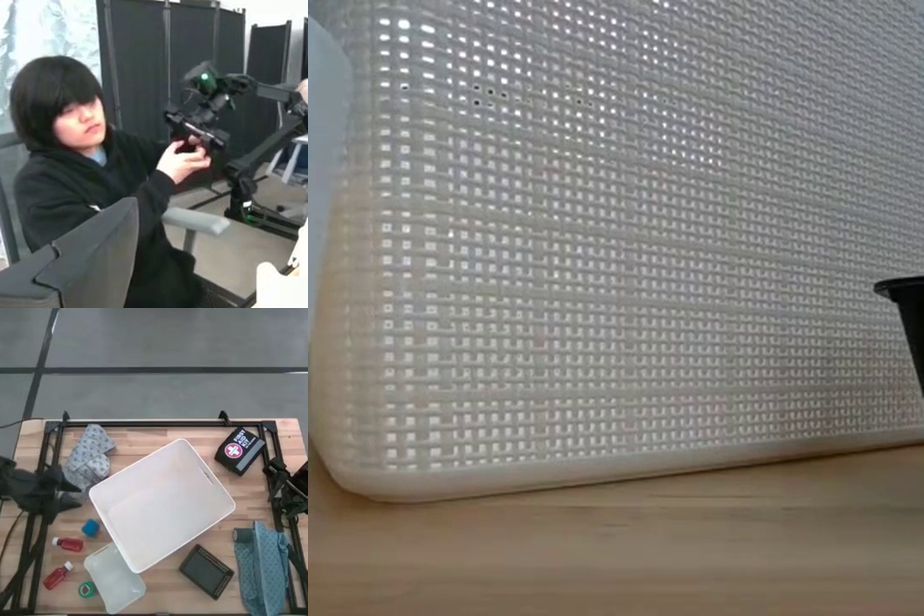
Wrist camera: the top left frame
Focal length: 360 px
Operator: distance from the seated person at column 86, row 180 to the spot at pixel column 205, row 12? Give it in cm. Spell it out.
Robot: two hundred fifty-six centimetres
Operator: How much more distant than the spot at pixel column 45, row 84 is the spot at pixel column 167, row 28? Give it in cm. Spell it out.
Robot: two hundred centimetres
Operator: What's the z-distance of the spot at pixel column 247, row 190 from the camera? Give it in cm. Spell it out.
Robot: ninety-five centimetres
Operator: I'd like the distance from the camera to the seated person at column 86, row 180. Give it in cm. Spell it out.
Robot: seventy-seven centimetres
Operator: The spot at pixel column 70, row 160: less than 50 centimetres from camera?
Robot: no
Operator: What's the distance to the spot at pixel column 30, row 51 from the camera position? Give it in cm. Spell it out.
Robot: two hundred twelve centimetres
Operator: is the camera less than 400 centimetres away from the spot at pixel column 150, row 131
Robot: yes
